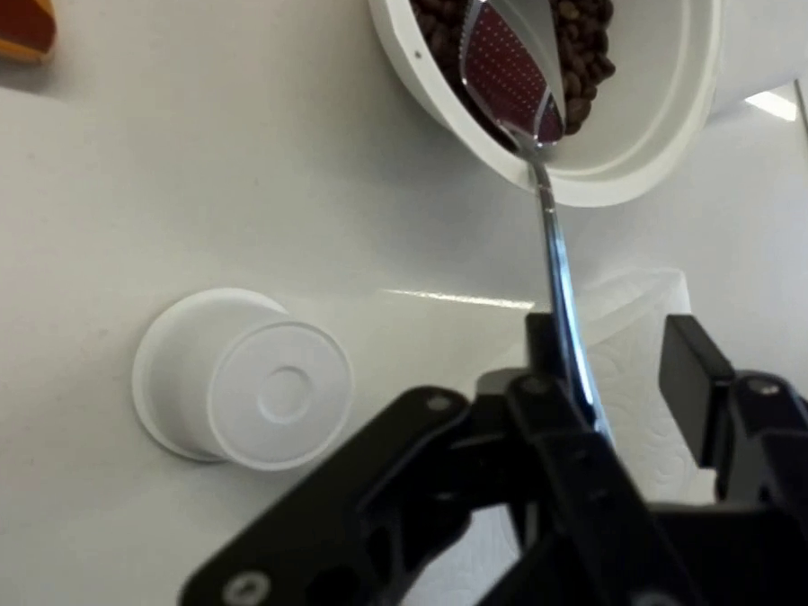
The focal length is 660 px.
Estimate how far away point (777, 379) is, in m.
0.131
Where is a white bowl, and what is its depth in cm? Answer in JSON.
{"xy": [616, 159], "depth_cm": 23.6}
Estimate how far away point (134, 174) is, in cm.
18.0
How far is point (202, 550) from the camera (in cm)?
19.7
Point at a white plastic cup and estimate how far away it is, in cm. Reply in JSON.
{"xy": [240, 378], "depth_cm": 15.5}
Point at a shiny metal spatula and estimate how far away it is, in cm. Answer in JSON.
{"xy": [508, 74], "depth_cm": 21.8}
